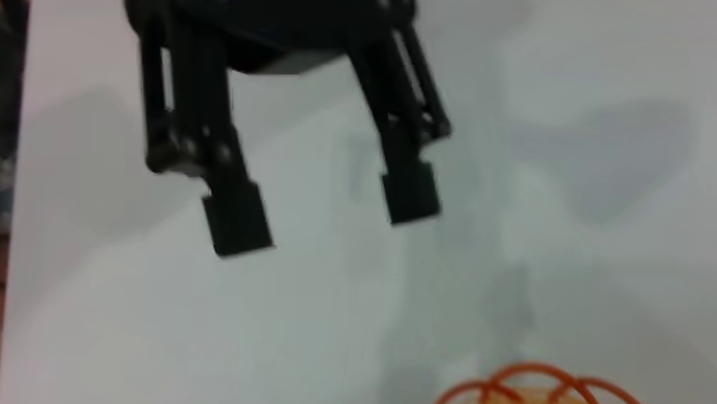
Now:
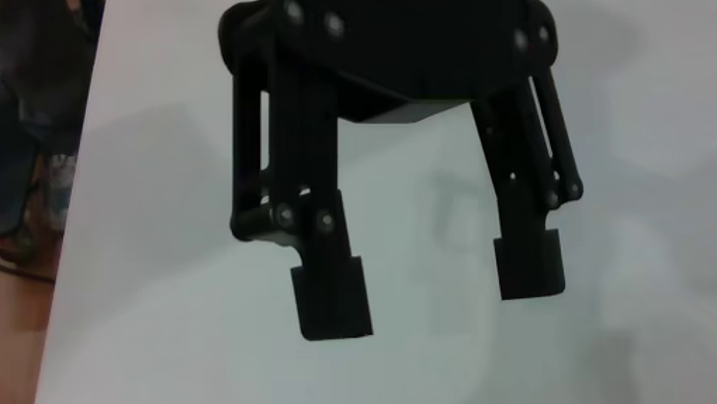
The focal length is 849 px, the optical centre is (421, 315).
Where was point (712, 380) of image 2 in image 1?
[611, 305]
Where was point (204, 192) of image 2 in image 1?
[141, 171]
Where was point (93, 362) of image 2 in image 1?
[49, 333]
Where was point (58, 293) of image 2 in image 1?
[10, 273]
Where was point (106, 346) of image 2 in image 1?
[60, 318]
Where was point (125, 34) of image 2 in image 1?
[54, 28]
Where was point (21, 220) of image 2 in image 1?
out of view
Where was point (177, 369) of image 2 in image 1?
[129, 333]
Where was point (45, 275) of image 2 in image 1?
out of view
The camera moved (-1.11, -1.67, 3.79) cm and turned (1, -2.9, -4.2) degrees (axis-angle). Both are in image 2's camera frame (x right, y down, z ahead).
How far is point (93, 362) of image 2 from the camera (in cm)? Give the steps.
Match in image 1: (49, 333)
Lens distortion: small
With the camera's turn undone = (49, 333) rotated by (-1, 2.9, 4.2) degrees = (98, 322)
Shift in y = 322 - 362 = -40 px
Pixels from centre = 322 - 315 = 7 px
Depth = (focal length × move down - pixels from centre × move ahead) / shift = (849 × (-1.67) - 7 × 3.79) / (-40) = (-1417.83 - 26.53) / (-40) = -1444.36 / (-40) = 36.1 cm
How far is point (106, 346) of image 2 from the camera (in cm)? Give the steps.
Match in image 1: (60, 318)
Lens distortion: small
With the camera's turn undone = (60, 318) rotated by (-1, 2.9, 4.2) degrees = (110, 308)
Shift in y = 308 - 346 = -38 px
Pixels from centre = 308 - 315 = -7 px
Depth = (focal length × move down - pixels from centre × move ahead) / shift = (849 × (-1.67) - (-7) × 3.79) / (-38) = (-1417.83 - (-26.53)) / (-38) = -1391.3 / (-38) = 36.6 cm
